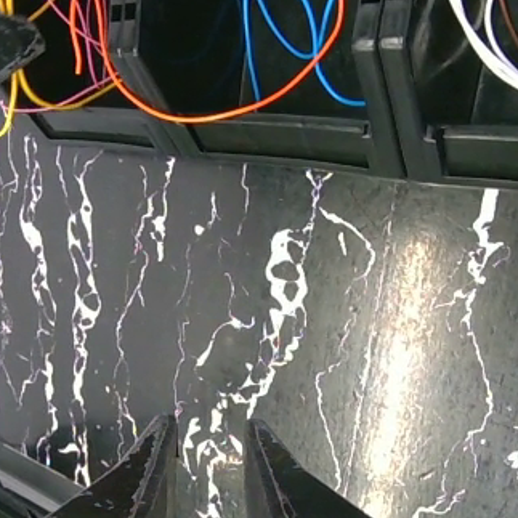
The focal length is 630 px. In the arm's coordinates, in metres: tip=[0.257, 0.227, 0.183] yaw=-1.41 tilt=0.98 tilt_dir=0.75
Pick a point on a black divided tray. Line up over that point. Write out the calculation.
Black divided tray: at (469, 129)
Where the gripper would land: (454, 360)
Error right in the picture ≈ 0.020 m
Error up in the picture ≈ 0.089 m
Picture right, in the arm's axes = (cos(yaw), sin(yaw)) = (cos(-1.41), sin(-1.41)) = (0.160, -0.987)
Picture up, in the arm's axes = (-sin(yaw), cos(yaw)) = (0.987, 0.160)
Move = error right × picture right + error up × picture up = 0.020 × (0.160, -0.987) + 0.089 × (0.987, 0.160) = (0.091, -0.006) m
New position = tip + move = (0.257, 0.227) + (0.091, -0.006) = (0.348, 0.221) m
Length of the move = √(0.091² + (-0.006)²) = 0.091 m
Lined up already (within 0.02 m)? 0.091 ≥ 0.02, so no
